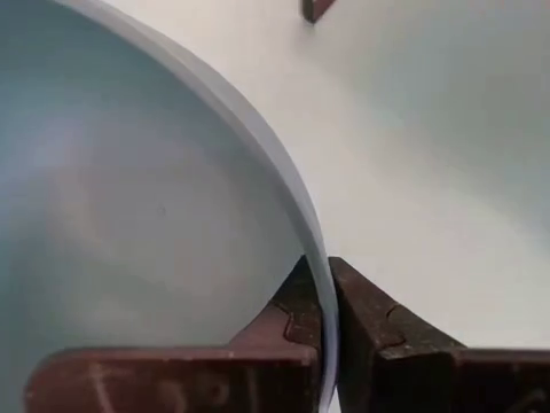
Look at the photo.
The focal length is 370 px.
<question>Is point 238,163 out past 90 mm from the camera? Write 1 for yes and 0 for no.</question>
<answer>1</answer>
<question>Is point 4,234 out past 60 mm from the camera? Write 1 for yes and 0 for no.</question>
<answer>1</answer>
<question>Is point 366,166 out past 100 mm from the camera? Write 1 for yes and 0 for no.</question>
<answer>1</answer>
